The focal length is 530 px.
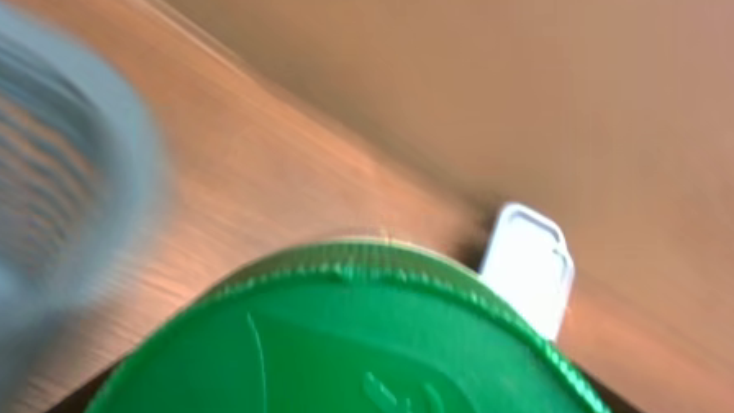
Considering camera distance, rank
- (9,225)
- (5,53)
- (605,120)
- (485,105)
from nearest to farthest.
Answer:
(5,53)
(9,225)
(605,120)
(485,105)

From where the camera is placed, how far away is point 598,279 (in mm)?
721

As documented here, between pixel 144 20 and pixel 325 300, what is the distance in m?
0.61

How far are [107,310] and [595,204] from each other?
1.714 ft

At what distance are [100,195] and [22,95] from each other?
0.224ft

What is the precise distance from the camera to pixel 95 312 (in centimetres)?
43.8

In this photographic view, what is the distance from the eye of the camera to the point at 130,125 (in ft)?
0.71

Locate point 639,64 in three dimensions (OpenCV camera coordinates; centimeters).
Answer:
(23.9, -12.5, 47.4)

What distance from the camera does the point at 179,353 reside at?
0.06 m

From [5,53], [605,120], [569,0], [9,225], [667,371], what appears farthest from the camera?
[667,371]

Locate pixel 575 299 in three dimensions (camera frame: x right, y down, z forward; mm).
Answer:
(270, 120, 703)

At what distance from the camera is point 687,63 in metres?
0.46

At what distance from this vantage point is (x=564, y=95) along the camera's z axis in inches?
20.60

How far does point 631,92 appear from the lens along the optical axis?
1.630 feet

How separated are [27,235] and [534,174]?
1.652 ft

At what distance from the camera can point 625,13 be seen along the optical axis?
1.457 feet

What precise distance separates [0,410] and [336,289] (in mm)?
410

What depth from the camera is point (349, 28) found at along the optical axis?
0.55 meters

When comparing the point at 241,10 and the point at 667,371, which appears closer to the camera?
the point at 241,10

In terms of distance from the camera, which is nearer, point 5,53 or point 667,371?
point 5,53

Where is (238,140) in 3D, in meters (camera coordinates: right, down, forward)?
(-0.140, -0.072, 0.571)

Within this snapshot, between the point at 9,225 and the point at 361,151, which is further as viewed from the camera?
the point at 361,151

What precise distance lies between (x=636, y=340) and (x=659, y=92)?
14.92 inches
